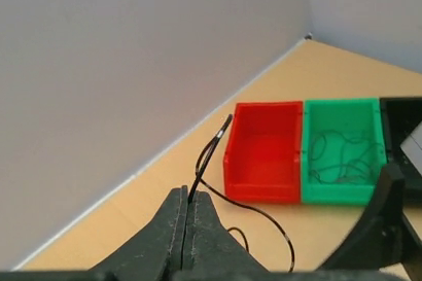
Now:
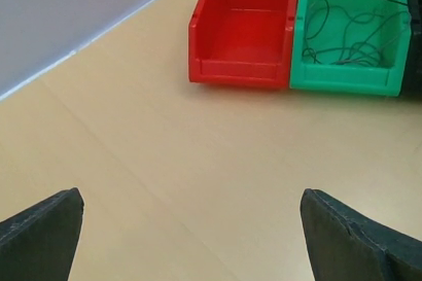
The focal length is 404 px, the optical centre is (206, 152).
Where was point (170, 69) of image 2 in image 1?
[209, 188]
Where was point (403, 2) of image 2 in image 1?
[380, 135]
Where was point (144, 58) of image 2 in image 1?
[188, 179]
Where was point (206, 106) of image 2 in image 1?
[239, 218]
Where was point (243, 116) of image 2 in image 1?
[267, 225]
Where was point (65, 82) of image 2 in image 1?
[129, 202]
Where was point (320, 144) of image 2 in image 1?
[328, 246]
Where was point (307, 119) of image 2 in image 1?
[316, 226]
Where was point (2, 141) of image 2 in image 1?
[86, 252]
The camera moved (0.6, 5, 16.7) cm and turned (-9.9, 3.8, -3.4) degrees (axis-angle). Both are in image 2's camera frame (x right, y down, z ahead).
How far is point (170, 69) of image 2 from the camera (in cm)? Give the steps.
Same point in image 1: (209, 188)
Lens distortion: small
Without the rotation = (209, 188) rotated by (9.9, -3.8, 3.4) degrees = (182, 117)
Parallax in y = 117 - 69 = 48 px
Pixels from centre = 117 - 152 = -35 px
Depth = (focal length · move down - pixels from centre · move ahead) / parallax = (404 · 5 - (-35) · 16.7) / 48 = (2020 - (-584.5)) / 48 = 2604.5 / 48 = 54.3 cm
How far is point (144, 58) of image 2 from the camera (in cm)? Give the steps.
Same point in image 1: (188, 179)
Lens distortion: small
Without the rotation = (188, 179) rotated by (9.9, -3.8, 3.4) degrees = (161, 107)
Parallax in y = 107 - 58 = 49 px
Pixels from centre = 107 - 152 = -45 px
Depth = (focal length · move down - pixels from centre · move ahead) / parallax = (404 · 5 - (-45) · 16.7) / 49 = (2020 - (-751.5)) / 49 = 2771.5 / 49 = 56.6 cm
